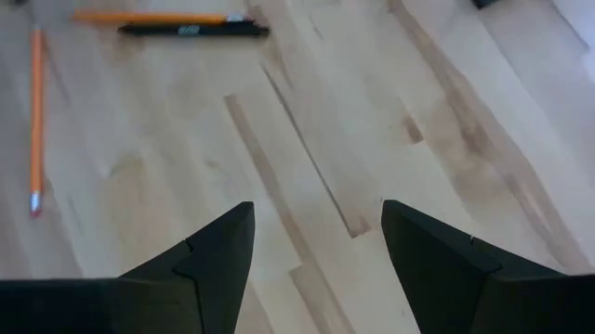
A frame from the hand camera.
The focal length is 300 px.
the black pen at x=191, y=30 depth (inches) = 10.5
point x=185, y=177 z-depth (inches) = 10.1
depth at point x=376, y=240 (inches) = 9.1
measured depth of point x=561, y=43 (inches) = 9.2
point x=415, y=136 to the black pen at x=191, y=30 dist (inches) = 8.4
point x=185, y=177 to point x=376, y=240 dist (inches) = 6.5
